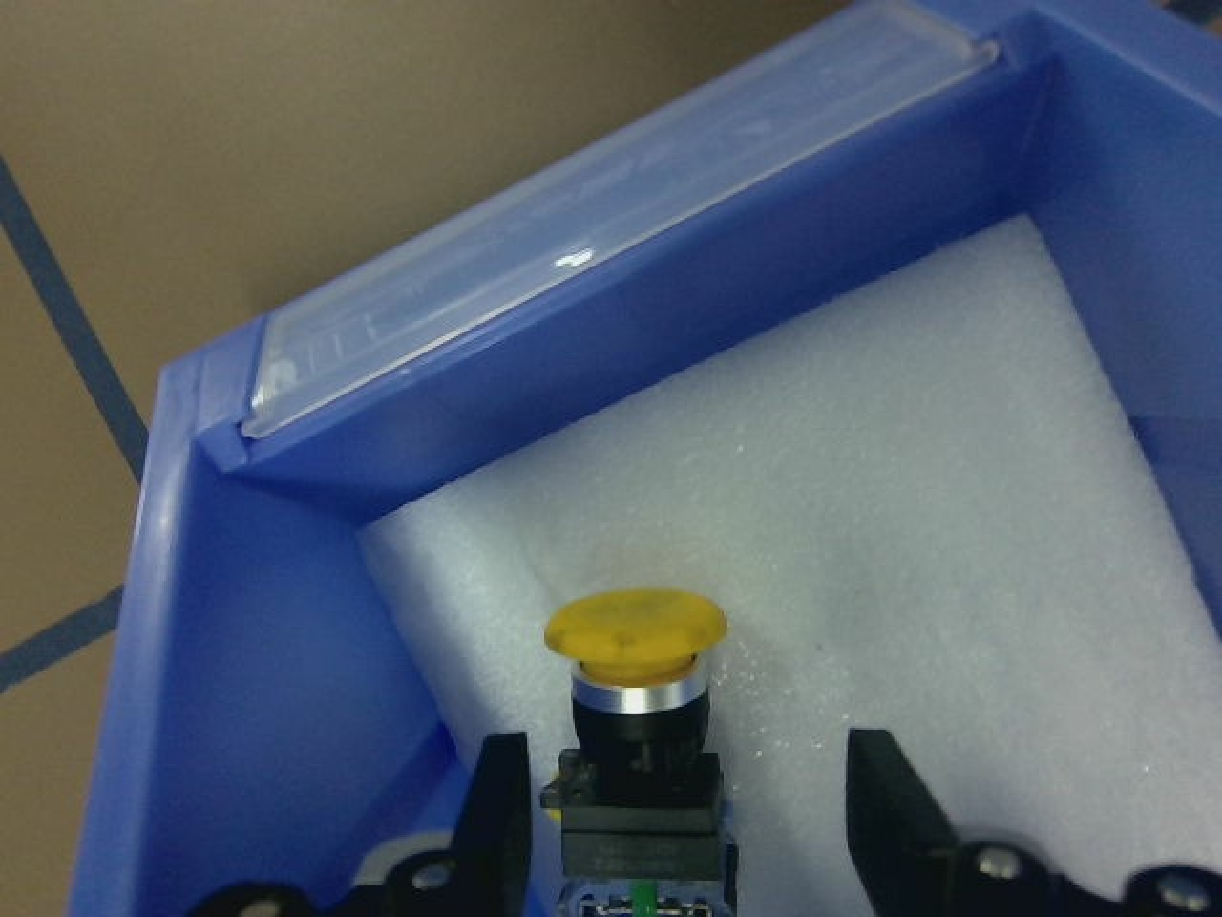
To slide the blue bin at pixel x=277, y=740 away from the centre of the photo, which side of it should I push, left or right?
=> right
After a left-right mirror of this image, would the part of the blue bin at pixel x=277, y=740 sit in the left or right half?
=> right
